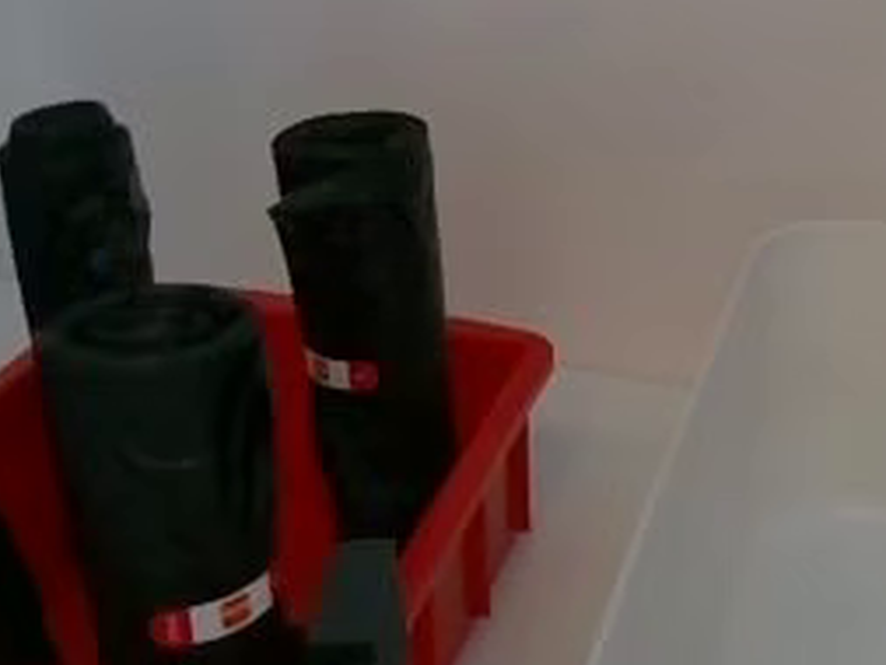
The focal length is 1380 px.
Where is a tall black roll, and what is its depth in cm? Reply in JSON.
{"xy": [358, 222], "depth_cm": 40.1}
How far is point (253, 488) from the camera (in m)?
0.317
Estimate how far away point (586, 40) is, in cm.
54.8
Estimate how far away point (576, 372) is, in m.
0.604
